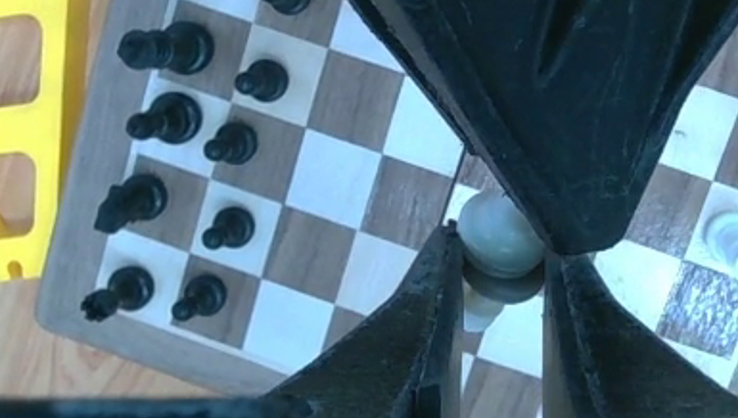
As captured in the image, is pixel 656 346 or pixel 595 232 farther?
pixel 595 232

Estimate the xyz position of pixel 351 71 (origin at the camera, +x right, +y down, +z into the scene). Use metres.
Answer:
(-0.006, -0.050, 0.305)

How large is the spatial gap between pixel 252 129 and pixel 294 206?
0.032m

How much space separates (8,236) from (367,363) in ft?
1.036

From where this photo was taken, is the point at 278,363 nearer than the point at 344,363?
No

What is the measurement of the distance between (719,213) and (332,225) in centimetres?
14.3

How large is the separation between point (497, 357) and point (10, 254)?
0.202 meters

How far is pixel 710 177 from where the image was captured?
282mm

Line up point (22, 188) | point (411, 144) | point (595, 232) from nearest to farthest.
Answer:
point (595, 232)
point (411, 144)
point (22, 188)

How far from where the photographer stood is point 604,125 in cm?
10.6

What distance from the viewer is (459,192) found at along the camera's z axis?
305 millimetres

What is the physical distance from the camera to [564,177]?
0.356 ft

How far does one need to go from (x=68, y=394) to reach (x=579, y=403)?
35.7cm

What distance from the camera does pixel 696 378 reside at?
3.17 inches

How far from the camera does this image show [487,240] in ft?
0.446

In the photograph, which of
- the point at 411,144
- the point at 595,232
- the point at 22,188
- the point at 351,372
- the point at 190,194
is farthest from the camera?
the point at 22,188

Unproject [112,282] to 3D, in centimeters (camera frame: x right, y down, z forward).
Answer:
(-9.5, 2.7, 33.8)

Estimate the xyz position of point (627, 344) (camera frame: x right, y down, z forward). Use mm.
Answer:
(29, 15, 90)

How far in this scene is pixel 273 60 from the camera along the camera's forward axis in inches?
12.28

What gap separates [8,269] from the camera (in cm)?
36.9

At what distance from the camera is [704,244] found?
0.941ft

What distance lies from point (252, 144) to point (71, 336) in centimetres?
11.2

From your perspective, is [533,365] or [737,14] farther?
[533,365]
